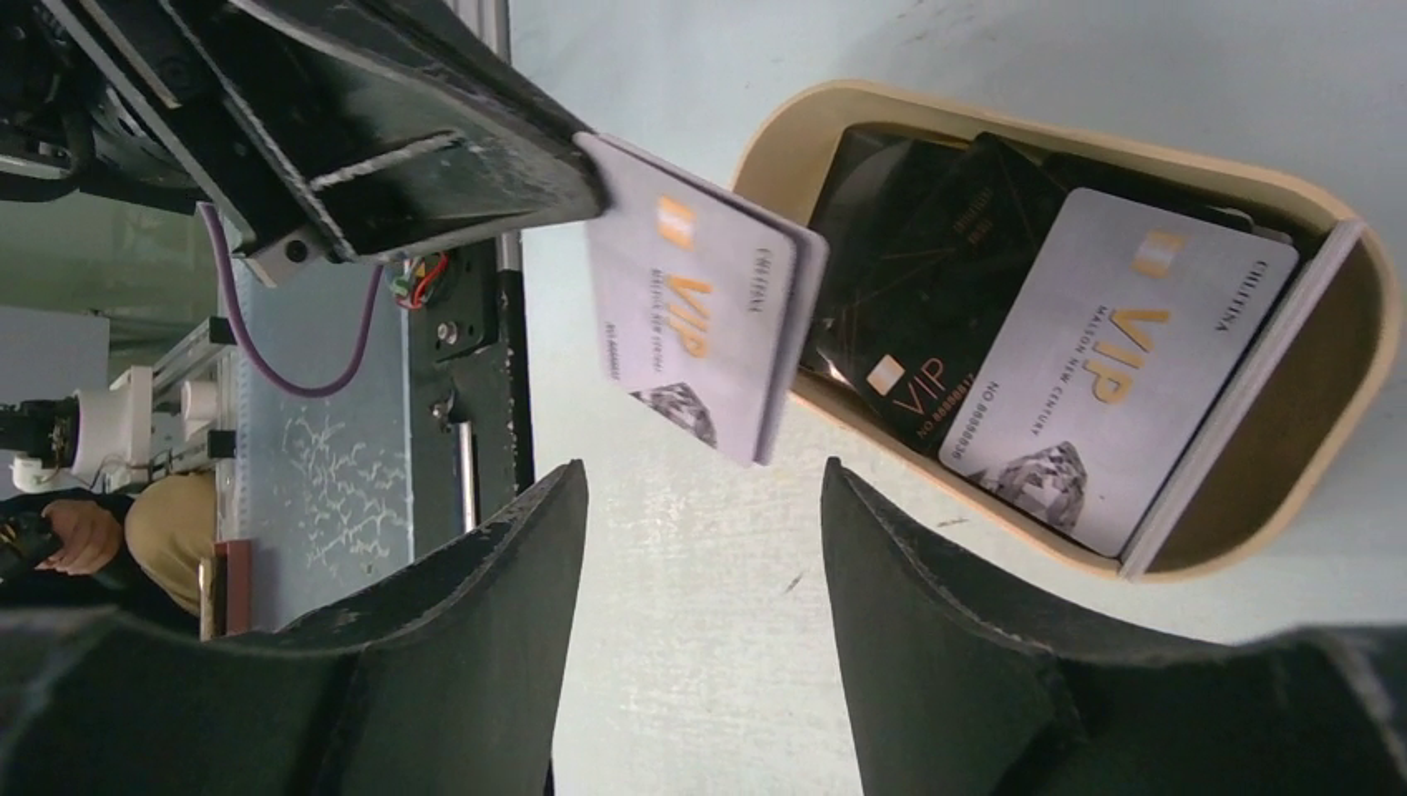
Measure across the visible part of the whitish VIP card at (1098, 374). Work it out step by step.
Physical size ≈ 8.5 cm
Edge pixels: (1022, 508), (1189, 219)
Size in the image = √((1189 - 1022)² + (508 - 219)²) = 334 px
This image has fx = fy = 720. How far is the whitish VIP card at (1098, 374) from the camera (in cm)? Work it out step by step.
Depth = focal length × physical size / size in the image = 720 × 8.5 / 334 = 18.3 cm
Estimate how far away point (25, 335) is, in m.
1.66
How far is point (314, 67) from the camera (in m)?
0.16
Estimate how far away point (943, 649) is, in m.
0.07
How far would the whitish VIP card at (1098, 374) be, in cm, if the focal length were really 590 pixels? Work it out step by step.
Depth = focal length × physical size / size in the image = 590 × 8.5 / 334 = 15.0 cm
